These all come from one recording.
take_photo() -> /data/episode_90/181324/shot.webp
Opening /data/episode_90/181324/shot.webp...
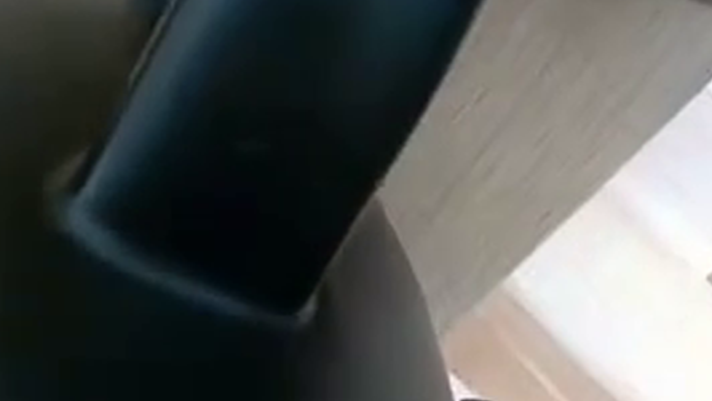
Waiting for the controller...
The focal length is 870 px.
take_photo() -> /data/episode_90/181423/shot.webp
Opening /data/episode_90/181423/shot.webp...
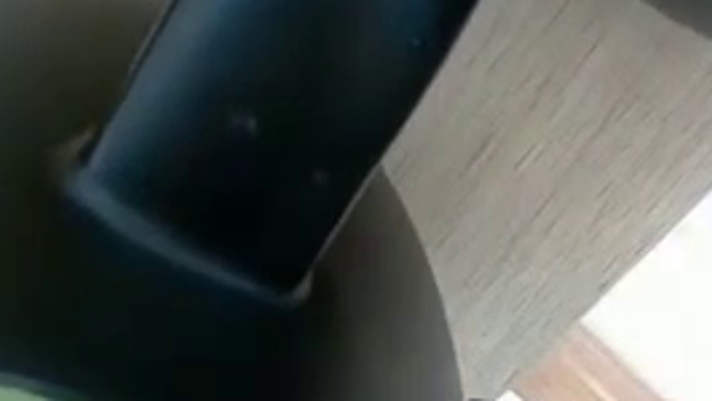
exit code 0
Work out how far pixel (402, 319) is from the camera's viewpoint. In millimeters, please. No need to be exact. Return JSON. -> {"value_mm": 87}
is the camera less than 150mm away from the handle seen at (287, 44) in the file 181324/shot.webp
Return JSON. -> {"value": true}
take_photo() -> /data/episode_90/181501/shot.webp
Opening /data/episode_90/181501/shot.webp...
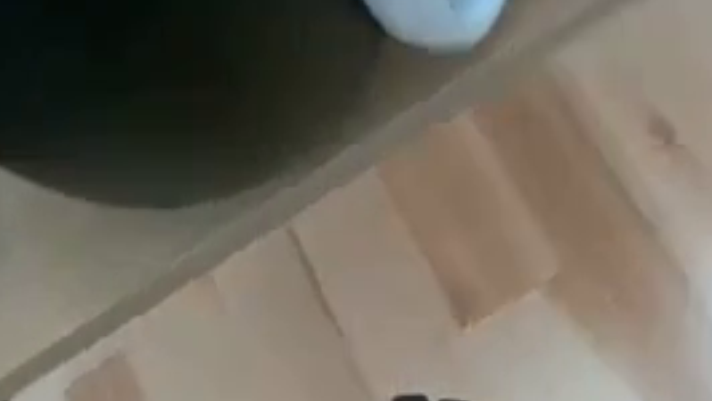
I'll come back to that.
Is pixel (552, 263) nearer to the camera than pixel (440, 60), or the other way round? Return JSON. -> {"value": "pixel (440, 60)"}
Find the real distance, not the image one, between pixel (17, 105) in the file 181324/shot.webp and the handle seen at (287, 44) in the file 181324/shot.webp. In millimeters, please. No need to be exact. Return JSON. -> {"value_mm": 26}
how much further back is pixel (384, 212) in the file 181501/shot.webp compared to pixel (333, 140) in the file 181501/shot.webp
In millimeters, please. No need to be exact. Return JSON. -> {"value_mm": 159}
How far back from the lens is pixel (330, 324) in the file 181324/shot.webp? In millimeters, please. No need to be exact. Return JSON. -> {"value_mm": 77}
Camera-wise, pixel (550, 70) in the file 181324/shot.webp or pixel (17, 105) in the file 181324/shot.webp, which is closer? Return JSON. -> {"value": "pixel (17, 105) in the file 181324/shot.webp"}
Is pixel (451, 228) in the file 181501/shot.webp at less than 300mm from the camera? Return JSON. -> {"value": false}
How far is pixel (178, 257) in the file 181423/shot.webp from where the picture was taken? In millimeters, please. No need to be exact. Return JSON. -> {"value_mm": 70}
